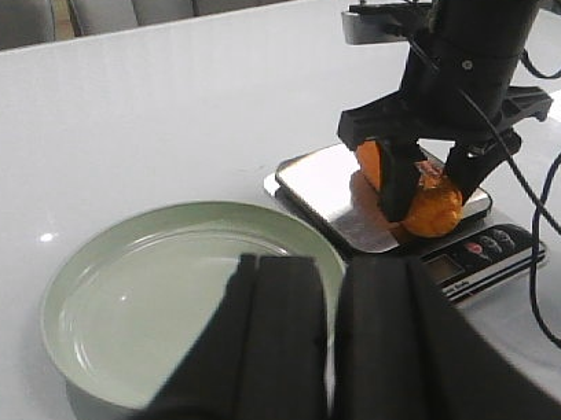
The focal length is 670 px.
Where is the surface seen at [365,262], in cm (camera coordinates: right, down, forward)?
(1.4, 0.9, 11.0)

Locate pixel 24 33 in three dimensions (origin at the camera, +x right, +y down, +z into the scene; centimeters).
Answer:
(-38.5, -26.7, 103.5)

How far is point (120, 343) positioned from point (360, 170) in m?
0.229

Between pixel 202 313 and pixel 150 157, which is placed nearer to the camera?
pixel 202 313

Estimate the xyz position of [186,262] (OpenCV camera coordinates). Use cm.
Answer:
(-6.9, 3.8, 51.0)

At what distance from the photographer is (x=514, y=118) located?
438 millimetres

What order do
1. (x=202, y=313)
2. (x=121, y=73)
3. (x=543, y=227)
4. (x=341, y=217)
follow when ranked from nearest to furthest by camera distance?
(x=202, y=313) < (x=341, y=217) < (x=543, y=227) < (x=121, y=73)

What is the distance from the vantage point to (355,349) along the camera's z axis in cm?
9.0

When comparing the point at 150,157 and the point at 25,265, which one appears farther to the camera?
the point at 150,157

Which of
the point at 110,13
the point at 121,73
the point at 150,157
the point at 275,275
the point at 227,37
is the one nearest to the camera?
the point at 275,275

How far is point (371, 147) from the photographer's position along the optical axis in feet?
1.683

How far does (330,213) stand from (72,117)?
0.340 meters

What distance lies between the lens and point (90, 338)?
0.448 metres

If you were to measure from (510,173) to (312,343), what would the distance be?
1.905ft

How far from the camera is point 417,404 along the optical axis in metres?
0.080

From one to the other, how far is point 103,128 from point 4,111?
0.114 metres

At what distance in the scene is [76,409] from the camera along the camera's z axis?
1.366ft

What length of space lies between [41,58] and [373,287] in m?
0.818

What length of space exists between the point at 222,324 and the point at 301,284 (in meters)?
0.015

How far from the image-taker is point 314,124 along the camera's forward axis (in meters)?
0.704

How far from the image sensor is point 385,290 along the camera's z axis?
101 mm

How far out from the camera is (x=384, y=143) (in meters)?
0.435

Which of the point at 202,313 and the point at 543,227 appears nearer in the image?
the point at 202,313
